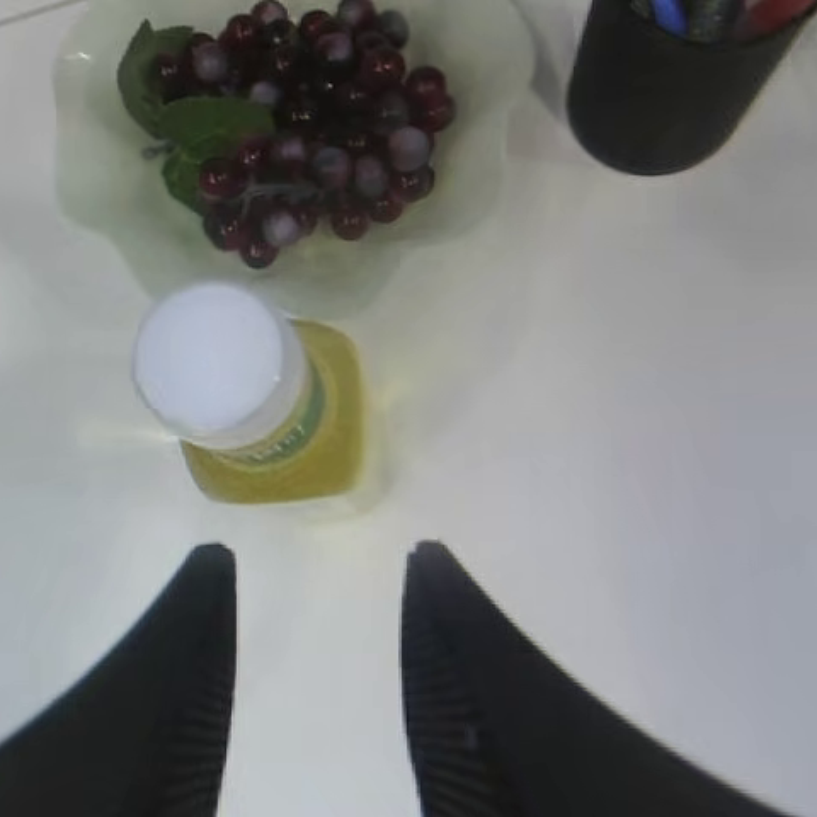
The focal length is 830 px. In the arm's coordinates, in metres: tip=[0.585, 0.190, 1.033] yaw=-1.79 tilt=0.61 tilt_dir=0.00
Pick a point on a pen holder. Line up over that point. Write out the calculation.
Pen holder: pixel (659, 101)
Where the gripper would land: (398, 585)
Error right in the image: about 0.109 m
Error up in the image: about 0.190 m
Image right, in the arm's axes = (cos(yaw), sin(yaw)) = (cos(-1.79), sin(-1.79)) = (-0.217, -0.976)
Image up, in the arm's axes = (-sin(yaw), cos(yaw)) = (0.976, -0.217)
Move = error right * image right + error up * image up = 0.109 * (-0.217, -0.976) + 0.190 * (0.976, -0.217) = (0.162, -0.148) m
Target = tip + move = (0.585, 0.190) + (0.162, -0.148) = (0.747, 0.042) m
Length of the move = sqrt(0.162^2 + (-0.148)^2) = 0.219 m
Lined up before the move (within 0.02 m)? 0.219 >= 0.02, so no
